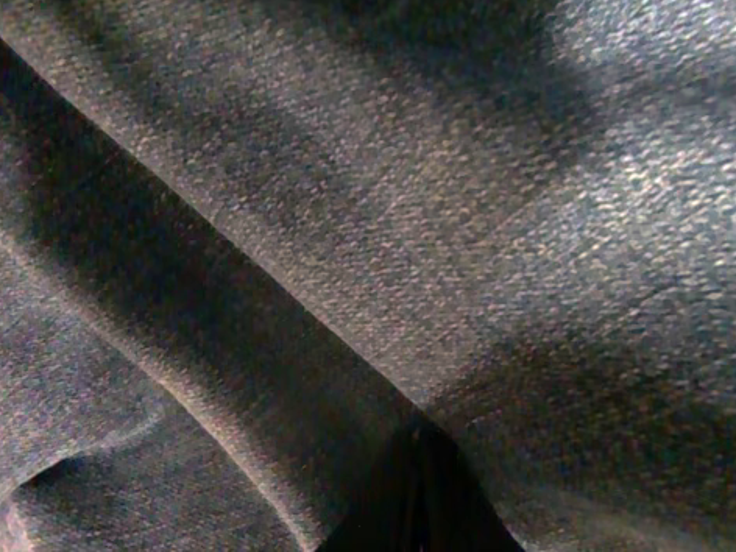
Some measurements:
The separation between the fingertips and the jeans seen at [552, 225] measures 50 mm.
